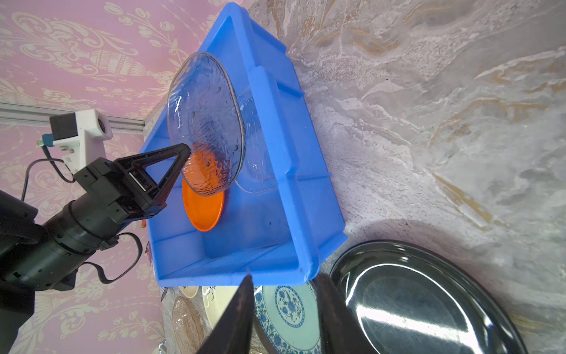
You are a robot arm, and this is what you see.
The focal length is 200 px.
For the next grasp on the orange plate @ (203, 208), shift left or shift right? Left
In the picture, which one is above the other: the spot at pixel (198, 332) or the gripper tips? The gripper tips
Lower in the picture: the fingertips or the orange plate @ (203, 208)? The fingertips
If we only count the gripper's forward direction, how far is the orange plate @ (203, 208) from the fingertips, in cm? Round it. 27 cm
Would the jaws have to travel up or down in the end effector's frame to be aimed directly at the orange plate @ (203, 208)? Down
